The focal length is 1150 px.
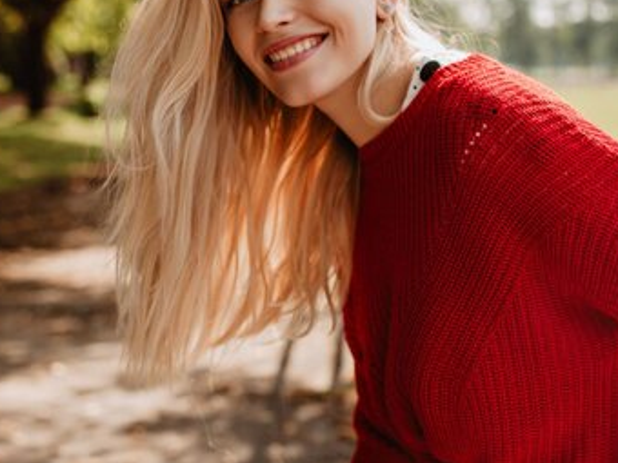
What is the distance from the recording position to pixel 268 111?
2.31m

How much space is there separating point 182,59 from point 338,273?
56 centimetres

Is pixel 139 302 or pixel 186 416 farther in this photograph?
pixel 186 416

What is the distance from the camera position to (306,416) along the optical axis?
6.01 metres

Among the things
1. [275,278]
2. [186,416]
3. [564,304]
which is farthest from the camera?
[186,416]

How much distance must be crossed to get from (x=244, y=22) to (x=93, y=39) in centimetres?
3489

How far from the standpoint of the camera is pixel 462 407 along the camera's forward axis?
5.71ft

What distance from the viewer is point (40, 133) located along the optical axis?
2496 cm

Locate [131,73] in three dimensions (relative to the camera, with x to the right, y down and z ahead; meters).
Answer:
(-0.34, -0.31, 2.25)

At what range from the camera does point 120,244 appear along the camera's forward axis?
7.70 ft

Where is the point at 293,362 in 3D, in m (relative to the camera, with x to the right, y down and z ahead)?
(-0.09, 0.81, 7.16)

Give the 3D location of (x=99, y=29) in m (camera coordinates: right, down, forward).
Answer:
(-6.27, -6.05, 34.86)

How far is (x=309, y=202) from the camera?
2.35 m

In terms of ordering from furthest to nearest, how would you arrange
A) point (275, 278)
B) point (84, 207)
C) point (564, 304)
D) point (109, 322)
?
point (84, 207) → point (109, 322) → point (275, 278) → point (564, 304)

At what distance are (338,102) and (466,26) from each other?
753 mm

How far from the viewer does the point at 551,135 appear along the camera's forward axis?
1.63 m

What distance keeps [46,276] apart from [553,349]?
29.8 feet

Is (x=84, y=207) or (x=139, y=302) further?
(x=84, y=207)

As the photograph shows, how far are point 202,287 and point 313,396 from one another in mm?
4163

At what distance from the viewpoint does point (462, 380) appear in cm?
173

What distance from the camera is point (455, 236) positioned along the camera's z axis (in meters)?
1.73

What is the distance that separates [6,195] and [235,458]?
1180 cm
